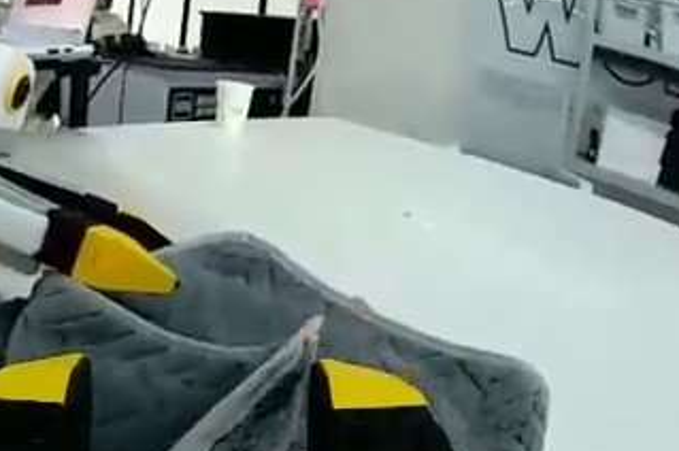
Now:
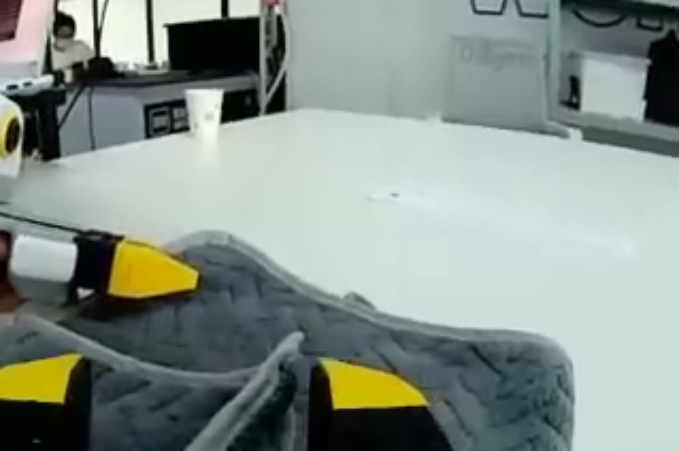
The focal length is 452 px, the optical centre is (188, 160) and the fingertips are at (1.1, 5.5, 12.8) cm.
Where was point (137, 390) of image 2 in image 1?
[155, 354]
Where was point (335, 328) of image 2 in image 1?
[339, 326]
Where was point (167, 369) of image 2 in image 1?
[185, 338]
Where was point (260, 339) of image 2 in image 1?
[274, 323]
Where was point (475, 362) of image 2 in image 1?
[462, 377]
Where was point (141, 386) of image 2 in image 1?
[159, 350]
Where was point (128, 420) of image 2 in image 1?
[147, 381]
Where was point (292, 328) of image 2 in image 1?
[309, 314]
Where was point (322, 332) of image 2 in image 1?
[328, 328]
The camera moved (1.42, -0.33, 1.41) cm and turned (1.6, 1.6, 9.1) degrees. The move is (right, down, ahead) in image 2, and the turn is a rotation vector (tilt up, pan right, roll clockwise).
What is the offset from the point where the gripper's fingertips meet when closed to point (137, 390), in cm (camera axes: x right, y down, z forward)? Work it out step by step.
In image 1: (155, 354)
Lens distortion: too large to triangulate
Estimated depth ≈ 16.8 cm
Right of the camera ≈ -2.1 cm
Down from the camera ≈ 9.5 cm
Offset = (right, down, depth) − fingertips = (-2.1, 9.5, 16.8) − (1.1, 5.5, 12.8) = (-3.2, 4.0, 4.0) cm
Is that point where the fingertips would close? no
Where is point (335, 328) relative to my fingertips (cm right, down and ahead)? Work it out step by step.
In image 1: (339, 326)
Lens distortion: too large to triangulate
Estimated depth ≈ 20.7 cm
Right of the camera ≈ 7.4 cm
Down from the camera ≈ 8.4 cm
Offset = (right, down, depth) − fingertips = (7.4, 8.4, 20.7) − (1.1, 5.5, 12.8) = (6.3, 2.9, 7.9) cm
Is that point where the fingertips would close? no
